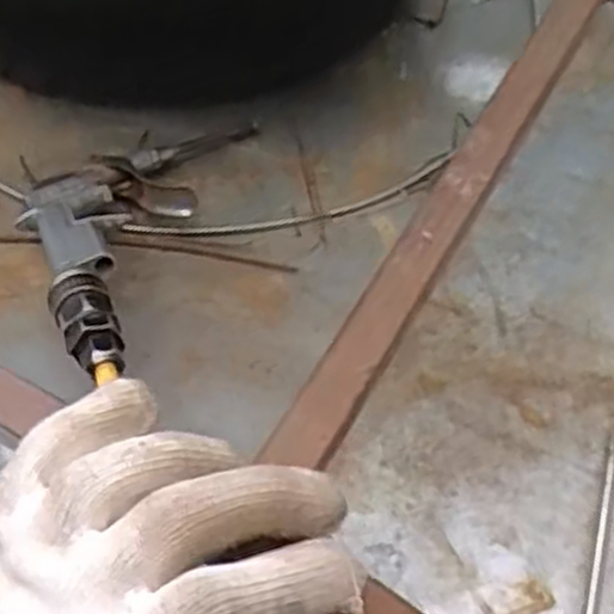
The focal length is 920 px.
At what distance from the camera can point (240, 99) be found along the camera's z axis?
1.746 feet

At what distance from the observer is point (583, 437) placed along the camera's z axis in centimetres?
41.4

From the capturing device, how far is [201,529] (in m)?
0.26

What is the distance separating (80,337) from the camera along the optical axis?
0.33 m

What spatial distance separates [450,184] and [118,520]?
0.662 ft

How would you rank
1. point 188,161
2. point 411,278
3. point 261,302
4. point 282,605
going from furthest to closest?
point 188,161 > point 261,302 > point 411,278 > point 282,605

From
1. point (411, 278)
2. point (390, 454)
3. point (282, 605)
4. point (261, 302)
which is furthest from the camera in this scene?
point (261, 302)

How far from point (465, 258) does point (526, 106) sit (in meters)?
0.08

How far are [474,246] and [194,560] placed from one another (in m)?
0.27

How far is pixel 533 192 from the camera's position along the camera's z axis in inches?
19.67

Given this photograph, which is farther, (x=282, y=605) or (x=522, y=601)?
(x=522, y=601)

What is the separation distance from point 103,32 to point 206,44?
55 millimetres

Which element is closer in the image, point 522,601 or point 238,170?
point 522,601

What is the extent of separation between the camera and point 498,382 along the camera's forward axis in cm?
43.1

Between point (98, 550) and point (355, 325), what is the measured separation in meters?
0.13

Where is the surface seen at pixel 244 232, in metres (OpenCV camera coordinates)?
(-0.033, -0.037, 0.468)

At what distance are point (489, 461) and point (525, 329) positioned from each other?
0.07m

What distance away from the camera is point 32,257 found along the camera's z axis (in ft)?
1.48

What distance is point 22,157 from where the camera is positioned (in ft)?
1.55

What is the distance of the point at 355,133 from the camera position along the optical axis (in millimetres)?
519

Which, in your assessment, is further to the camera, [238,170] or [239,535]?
[238,170]

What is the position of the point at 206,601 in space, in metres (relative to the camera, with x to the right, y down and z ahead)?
(-0.028, 0.081, 0.244)

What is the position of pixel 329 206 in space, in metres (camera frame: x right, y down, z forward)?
(0.010, -0.052, 0.486)
